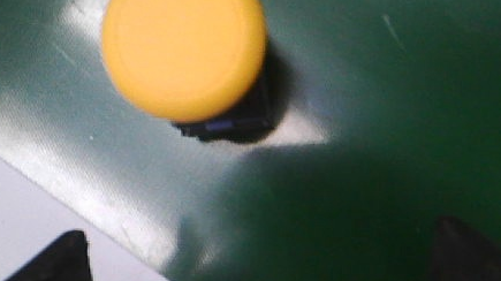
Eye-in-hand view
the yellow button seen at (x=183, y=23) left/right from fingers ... 0.8 inches to the left
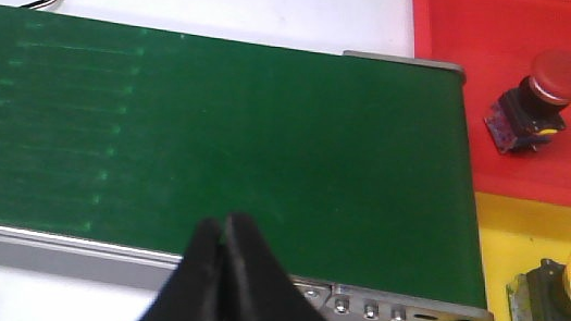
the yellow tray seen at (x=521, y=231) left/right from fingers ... 7.6 inches to the right
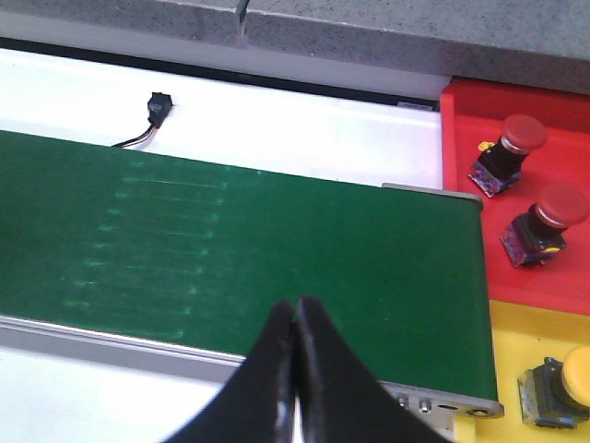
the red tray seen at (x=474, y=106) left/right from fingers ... 7.4 inches to the right
